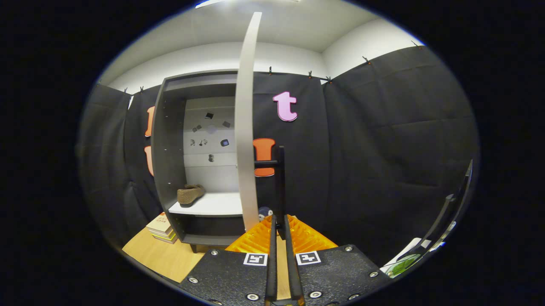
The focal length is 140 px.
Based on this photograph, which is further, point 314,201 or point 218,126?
point 314,201

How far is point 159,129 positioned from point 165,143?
8.0cm

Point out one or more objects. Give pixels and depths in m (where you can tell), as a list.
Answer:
- shoe cabinet (164, 149): 0.428 m
- wooden floor (158, 253)
- door handle (280, 179)
- cabinet door (245, 128)

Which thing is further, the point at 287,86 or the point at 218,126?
the point at 287,86

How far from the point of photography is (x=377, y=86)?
25.14 inches

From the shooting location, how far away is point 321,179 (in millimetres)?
977

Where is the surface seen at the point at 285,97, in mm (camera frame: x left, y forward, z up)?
(-68, 919, 502)

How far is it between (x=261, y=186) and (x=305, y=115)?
65.6cm

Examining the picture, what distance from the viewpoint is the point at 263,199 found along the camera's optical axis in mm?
925

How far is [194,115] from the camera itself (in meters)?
0.641

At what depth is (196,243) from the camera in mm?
406

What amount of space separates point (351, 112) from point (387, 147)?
0.396 metres

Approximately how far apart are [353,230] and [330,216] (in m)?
0.246

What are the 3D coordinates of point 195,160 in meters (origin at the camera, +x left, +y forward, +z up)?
(0.430, 0.656, -0.014)

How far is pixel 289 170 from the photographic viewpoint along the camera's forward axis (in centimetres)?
94.2

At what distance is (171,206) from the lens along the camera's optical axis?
0.420 metres

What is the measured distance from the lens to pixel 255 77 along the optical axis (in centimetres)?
87.1
